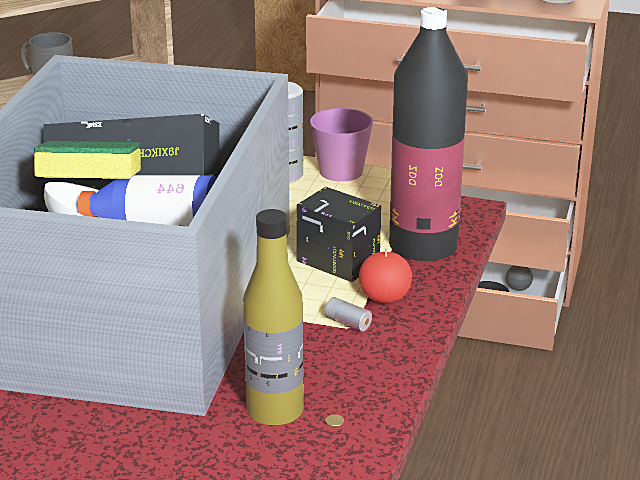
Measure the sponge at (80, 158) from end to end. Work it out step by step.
Actual size ≈ 11.6 cm
Endpoints: (34, 158), (139, 160)
Size in pixels = sqrt((139 - 34)^2 + (160 - 158)^2) = 105 px
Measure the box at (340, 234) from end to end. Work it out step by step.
Actual size ≈ 10.7 cm
Endpoints: (296, 219), (379, 248)
Size in pixels = sqrt((379 - 296)^2 + (248 - 219)^2) = 88 px
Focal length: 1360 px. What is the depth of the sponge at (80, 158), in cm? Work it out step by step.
Distance from the camera = focal length * actual size / size in pixels = 1360 * 11.6 / 105 = 150.2 cm
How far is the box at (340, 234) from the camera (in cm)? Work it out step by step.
Distance from the camera = focal length * actual size / size in pixels = 1360 * 10.7 / 88 = 165.4 cm
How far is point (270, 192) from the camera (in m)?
1.626
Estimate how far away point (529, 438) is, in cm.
264.3
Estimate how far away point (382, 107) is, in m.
2.925
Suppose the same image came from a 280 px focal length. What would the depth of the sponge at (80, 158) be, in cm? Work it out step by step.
Distance from the camera = focal length * actual size / size in pixels = 280 * 11.6 / 105 = 30.9 cm
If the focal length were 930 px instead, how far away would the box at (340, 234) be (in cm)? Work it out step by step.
Distance from the camera = focal length * actual size / size in pixels = 930 * 10.7 / 88 = 113.1 cm
